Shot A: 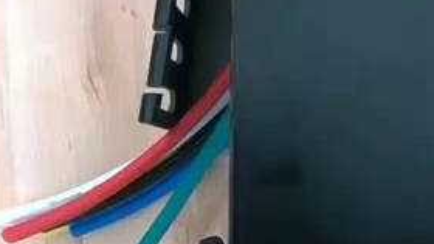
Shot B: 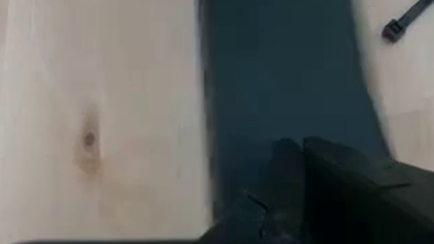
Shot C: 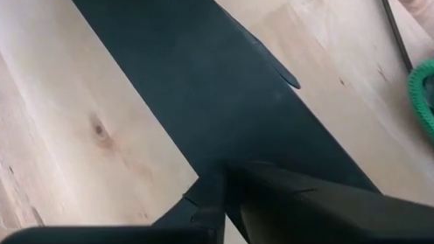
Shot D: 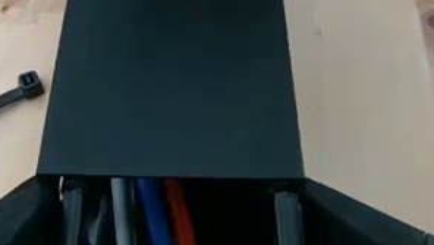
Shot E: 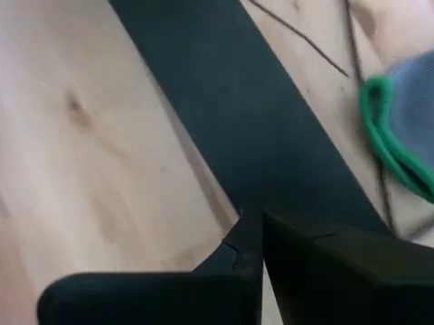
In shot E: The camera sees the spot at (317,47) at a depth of 17.8 cm.
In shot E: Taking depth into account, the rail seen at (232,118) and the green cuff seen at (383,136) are 8.6 cm apart.
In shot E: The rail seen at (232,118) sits 17.8 cm from the camera.
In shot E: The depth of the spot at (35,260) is 18.5 cm.
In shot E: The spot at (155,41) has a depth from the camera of 18.8 cm.
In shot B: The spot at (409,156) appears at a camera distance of 16.9 cm.
